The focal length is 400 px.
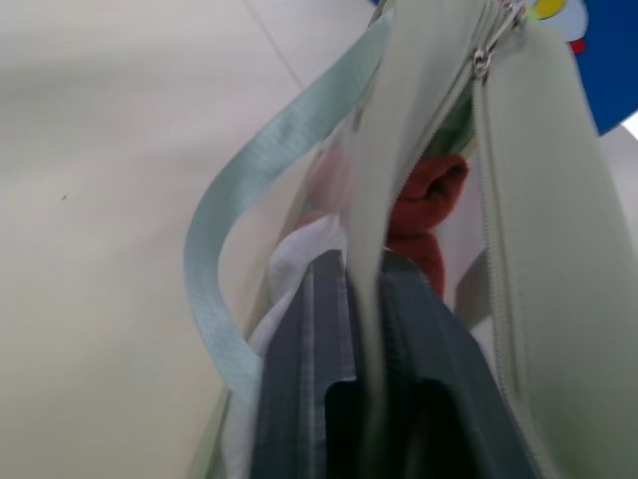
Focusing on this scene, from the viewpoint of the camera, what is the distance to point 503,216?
0.295ft

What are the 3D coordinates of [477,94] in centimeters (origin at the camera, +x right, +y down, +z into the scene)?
(4.3, -3.8, 10.3)

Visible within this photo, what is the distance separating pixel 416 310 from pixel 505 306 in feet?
0.10

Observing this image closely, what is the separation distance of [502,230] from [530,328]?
22 mm

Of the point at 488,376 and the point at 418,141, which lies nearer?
the point at 488,376

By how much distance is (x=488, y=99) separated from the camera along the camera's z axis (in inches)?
4.06

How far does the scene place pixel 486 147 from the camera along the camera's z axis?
0.10 m

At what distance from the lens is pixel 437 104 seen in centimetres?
9.5

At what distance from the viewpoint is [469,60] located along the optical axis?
103 mm

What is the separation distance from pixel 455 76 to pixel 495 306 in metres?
0.06

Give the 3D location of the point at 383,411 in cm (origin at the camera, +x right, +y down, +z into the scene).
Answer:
(1.1, 2.7, 6.2)

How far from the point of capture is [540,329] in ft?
0.26

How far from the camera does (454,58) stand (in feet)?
0.33

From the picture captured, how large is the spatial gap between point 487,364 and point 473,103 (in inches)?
2.85

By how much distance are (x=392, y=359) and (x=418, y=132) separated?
0.175 ft

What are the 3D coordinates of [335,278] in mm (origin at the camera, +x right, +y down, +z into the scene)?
(4, 7, 70)

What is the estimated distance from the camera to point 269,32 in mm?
356

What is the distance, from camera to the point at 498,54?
0.11m
